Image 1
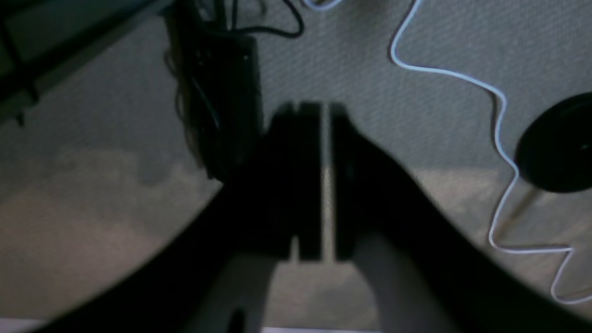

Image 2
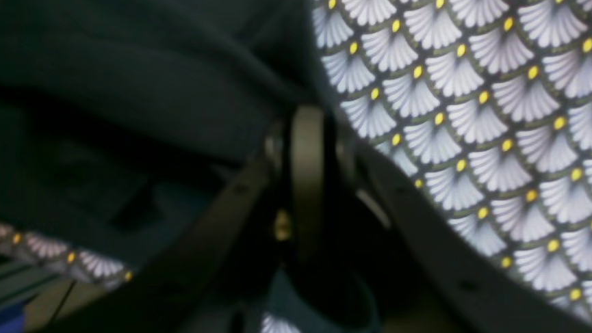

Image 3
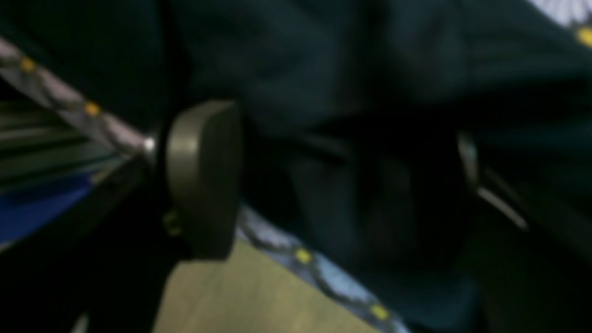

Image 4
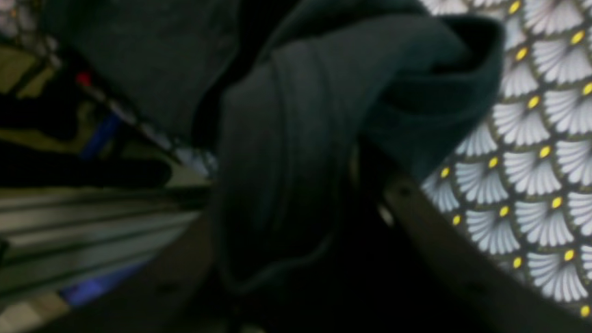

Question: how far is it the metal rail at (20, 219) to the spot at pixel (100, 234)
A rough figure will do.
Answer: 6 cm.

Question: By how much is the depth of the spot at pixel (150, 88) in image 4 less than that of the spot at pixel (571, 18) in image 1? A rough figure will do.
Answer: 30 cm.

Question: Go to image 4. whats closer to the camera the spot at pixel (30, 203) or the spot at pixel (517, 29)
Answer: The spot at pixel (517, 29).

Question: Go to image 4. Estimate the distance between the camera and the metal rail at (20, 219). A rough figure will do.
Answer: 30 cm.

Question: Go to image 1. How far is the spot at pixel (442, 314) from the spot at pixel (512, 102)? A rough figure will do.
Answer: 67 cm.

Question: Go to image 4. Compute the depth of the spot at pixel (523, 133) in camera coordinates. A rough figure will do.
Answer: 20 cm.

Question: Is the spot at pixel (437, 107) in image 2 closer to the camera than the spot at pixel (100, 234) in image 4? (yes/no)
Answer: Yes.

